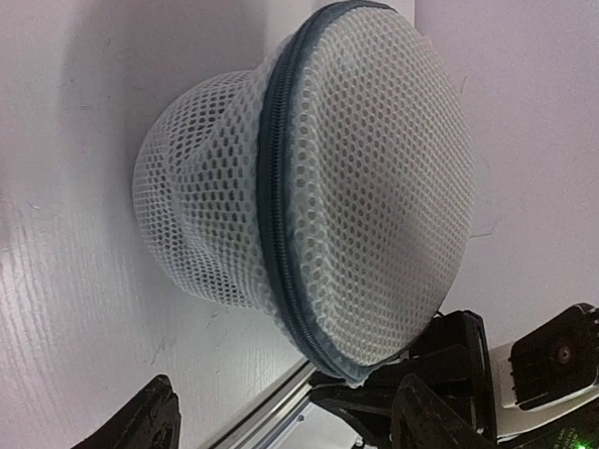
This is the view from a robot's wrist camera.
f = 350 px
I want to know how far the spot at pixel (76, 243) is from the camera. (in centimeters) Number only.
14.8
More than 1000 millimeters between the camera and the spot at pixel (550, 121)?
no
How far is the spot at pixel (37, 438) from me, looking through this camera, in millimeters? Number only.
129
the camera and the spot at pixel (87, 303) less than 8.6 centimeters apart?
no
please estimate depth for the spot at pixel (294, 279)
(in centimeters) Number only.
9.0
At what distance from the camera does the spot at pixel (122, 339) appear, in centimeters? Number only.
18.3
